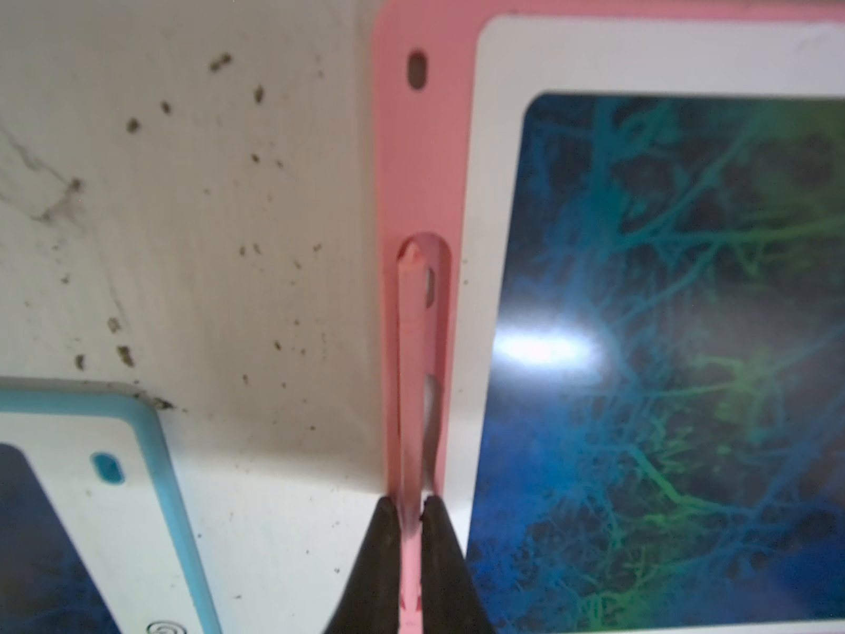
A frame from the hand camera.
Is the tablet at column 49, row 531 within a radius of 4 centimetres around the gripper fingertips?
no
